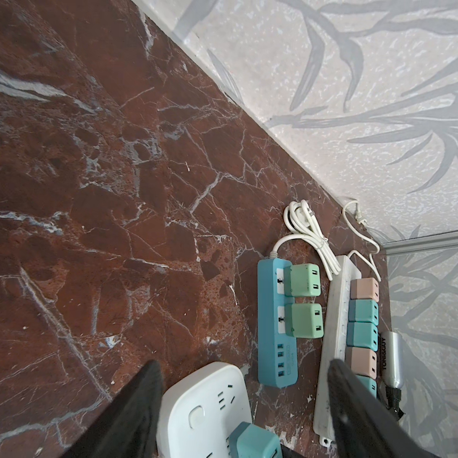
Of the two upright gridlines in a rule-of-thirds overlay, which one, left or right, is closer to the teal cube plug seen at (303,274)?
right
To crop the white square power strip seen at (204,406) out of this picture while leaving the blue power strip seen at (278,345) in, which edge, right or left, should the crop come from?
left
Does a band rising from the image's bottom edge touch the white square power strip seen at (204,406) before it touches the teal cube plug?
yes
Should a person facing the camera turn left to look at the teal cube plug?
yes
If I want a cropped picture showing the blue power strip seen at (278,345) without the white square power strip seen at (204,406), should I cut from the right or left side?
left
